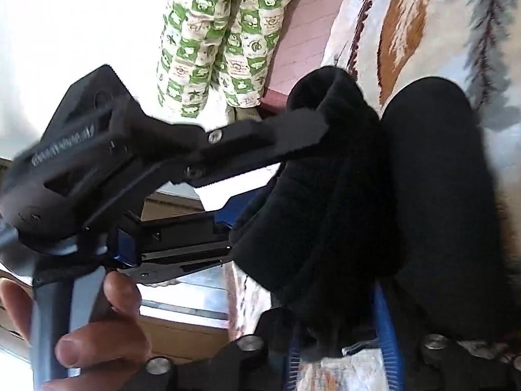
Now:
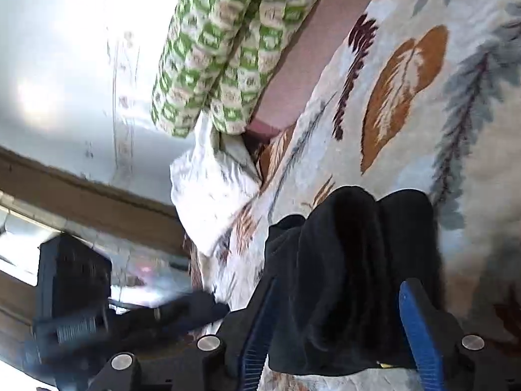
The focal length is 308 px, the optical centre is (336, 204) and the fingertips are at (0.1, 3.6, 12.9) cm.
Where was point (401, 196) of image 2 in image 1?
[423, 85]
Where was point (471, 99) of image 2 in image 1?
out of view
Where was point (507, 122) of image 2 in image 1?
out of view
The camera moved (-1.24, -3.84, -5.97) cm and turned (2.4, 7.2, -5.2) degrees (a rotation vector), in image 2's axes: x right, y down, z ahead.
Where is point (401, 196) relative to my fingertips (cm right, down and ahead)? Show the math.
Same point in image 1: (423, 85)
Lens distortion: large, but it has little effect on this depth
Without the rotation = (423, 85) rotated by (-2.4, -7.2, 5.2) degrees = (391, 109)
Shift in y = 109 − 196 = -87 px
Pixels from centre = 109 − 204 = -95 px
Depth = (focal length × move down − pixels from centre × move ahead) / shift = (308 × (-3.84) − (-95) × (-5.97)) / (-87) = (-1182.72 − 567.15) / (-87) = -1749.87 / (-87) = 20.1 cm
Right of the camera = (x − centre x) × depth / focal length = (401 − 336) × 20.1 / 308 = 4.2 cm
Down from the camera = (y − centre y) × depth / focal length = (196 − 204) × 20.1 / 308 = -0.5 cm
Offset = (right, down, depth) − fingertips = (4.2, -0.5, 20.1) − (0.1, 3.6, 12.9) = (4.1, -4.1, 7.2) cm
Between the fingers? no
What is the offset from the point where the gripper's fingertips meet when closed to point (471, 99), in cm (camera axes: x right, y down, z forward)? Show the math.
Same point in image 1: out of view, so can't triangulate
Depth ≈ 19.9 cm
Right of the camera ≈ 9.8 cm
Down from the camera ≈ -7.7 cm
Offset = (right, down, depth) − fingertips = (9.8, -7.7, 19.9) − (0.1, 3.6, 12.9) = (9.7, -11.3, 7.0) cm
Between the fingers? no
